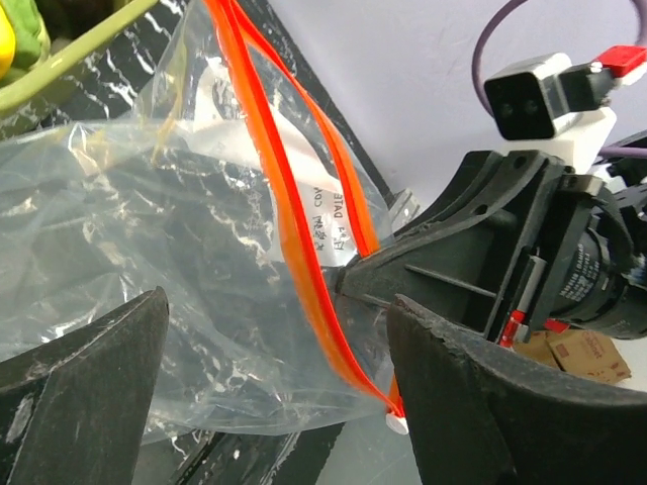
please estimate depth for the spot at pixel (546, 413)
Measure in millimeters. ~61 mm
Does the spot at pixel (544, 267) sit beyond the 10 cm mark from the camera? Yes
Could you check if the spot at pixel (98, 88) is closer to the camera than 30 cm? No
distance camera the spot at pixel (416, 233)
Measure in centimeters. ~23.4 cm
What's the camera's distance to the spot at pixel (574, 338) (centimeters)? ~279.3 cm
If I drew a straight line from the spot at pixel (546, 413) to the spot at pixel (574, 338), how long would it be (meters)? ~3.162 m
